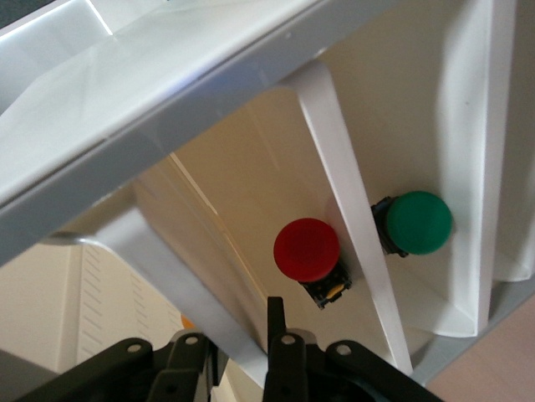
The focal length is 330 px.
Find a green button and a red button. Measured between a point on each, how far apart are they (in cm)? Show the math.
Green button: at (419, 217), depth ~ 19.7 cm
Red button: at (307, 246), depth ~ 19.0 cm
Offset across the image ~ 7.1 cm
Depth offset = 19.7 - 19.0 = 0.7 cm
Total distance = sqrt(offset across the image**2 + depth offset**2) = sqrt(7.1**2 + 0.7**2) = 7.1 cm
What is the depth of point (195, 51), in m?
0.083
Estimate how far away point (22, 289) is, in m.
0.137
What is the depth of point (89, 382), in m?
0.093
